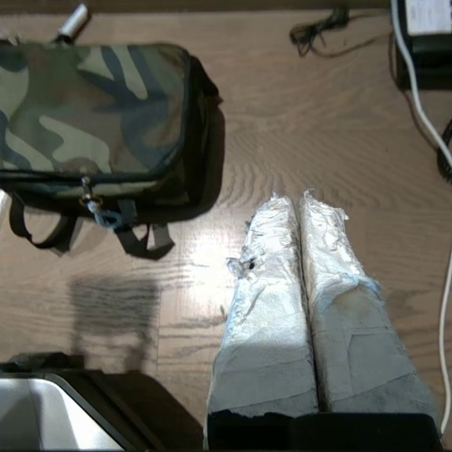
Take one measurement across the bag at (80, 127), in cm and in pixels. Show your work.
Real size ≈ 30.7 cm
Endpoints: (70, 239), (88, 46)
Size in pixels = √((88 − 70)² + (239 − 46)²) = 194 px
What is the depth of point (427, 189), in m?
0.699
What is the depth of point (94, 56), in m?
0.575
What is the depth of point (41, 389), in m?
0.412
